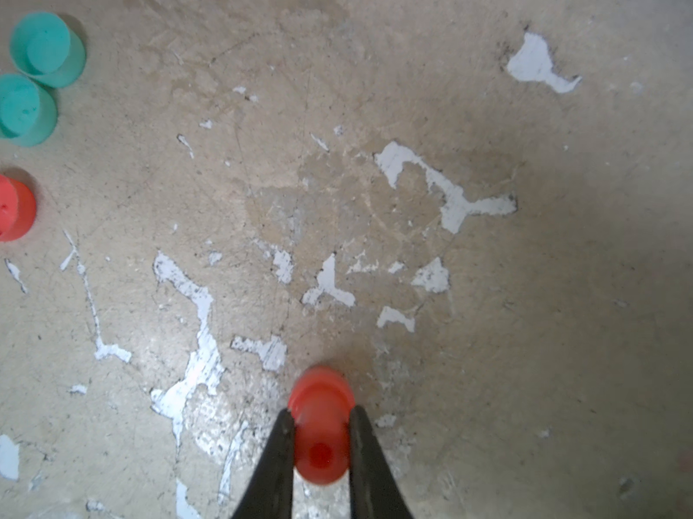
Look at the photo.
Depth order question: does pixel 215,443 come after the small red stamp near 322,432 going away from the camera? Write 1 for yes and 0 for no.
1
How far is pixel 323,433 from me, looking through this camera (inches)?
Estimated at 3.3 inches.
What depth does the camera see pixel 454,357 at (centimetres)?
Estimated at 12.7 centimetres.
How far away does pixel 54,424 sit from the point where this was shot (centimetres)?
Depth: 11.1 centimetres.
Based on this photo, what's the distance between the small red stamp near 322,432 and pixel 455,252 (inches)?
About 3.3 inches.
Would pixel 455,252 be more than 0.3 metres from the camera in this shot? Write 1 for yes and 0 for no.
0
